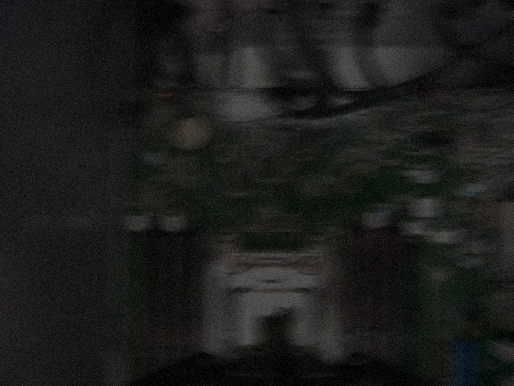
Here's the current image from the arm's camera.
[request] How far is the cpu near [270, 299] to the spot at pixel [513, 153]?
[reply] Just about 17.5 centimeters.
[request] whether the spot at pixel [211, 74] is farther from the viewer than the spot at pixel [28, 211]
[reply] Yes
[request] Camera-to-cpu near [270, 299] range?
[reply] I'd say 18.7 centimeters.
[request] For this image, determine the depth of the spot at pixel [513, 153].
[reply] It's roughly 19.6 centimeters from the lens.
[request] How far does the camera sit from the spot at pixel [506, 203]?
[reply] Close to 18.6 centimeters.
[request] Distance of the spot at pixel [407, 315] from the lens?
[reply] Roughly 18.1 centimeters from the viewpoint.
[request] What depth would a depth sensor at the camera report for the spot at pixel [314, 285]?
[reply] 18.9 centimeters from the camera.
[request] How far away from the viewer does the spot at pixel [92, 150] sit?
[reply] It's about 16.4 centimeters away.
